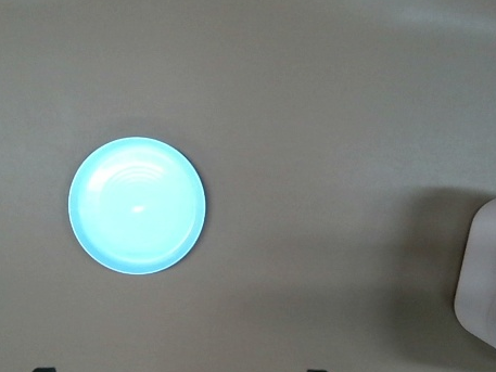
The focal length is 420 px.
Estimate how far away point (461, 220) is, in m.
0.587
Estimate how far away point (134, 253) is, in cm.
58.8
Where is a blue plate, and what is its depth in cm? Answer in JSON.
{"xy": [137, 205], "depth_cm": 58.1}
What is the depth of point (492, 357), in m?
0.604
